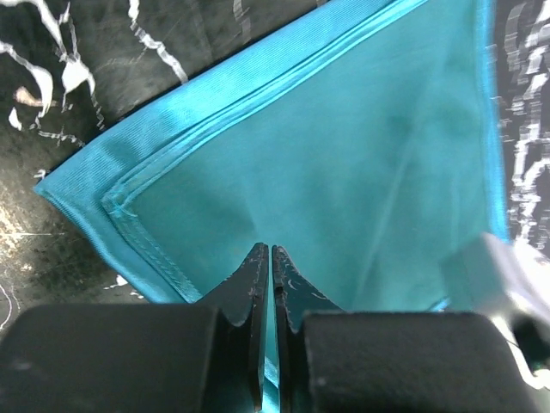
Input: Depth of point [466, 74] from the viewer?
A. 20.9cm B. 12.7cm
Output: A. 20.9cm
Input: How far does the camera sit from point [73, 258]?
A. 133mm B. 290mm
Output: A. 133mm
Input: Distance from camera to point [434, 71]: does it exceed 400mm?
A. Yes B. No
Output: B. No
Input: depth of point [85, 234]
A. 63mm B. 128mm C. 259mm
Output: B. 128mm
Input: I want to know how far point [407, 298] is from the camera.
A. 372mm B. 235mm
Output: B. 235mm
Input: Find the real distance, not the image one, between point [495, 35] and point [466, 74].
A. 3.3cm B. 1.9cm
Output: A. 3.3cm
